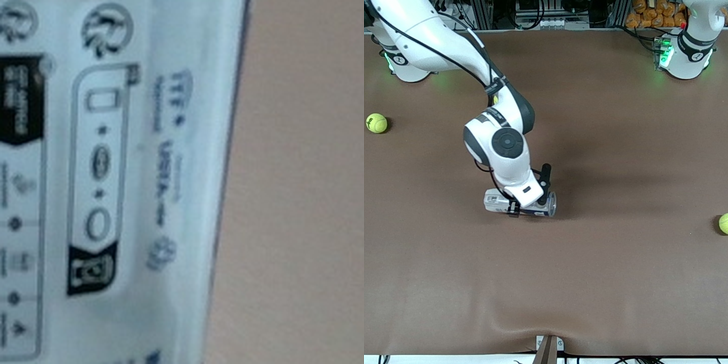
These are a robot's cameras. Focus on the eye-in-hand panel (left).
The distance from the camera to the can near x=12, y=95 is 8.5 centimeters.
Ranking the spot at pixel x=307, y=69 and the spot at pixel x=110, y=260 by depth, the farther comes out as the spot at pixel x=307, y=69.
Comparing the spot at pixel x=357, y=210 and the spot at pixel x=130, y=266, the more distant object is the spot at pixel x=357, y=210.
The nearer to the camera, of the spot at pixel x=101, y=316 and the spot at pixel x=246, y=359, is the spot at pixel x=101, y=316.
Looking through the camera, the spot at pixel x=10, y=134 is about 8.6 centimeters away.
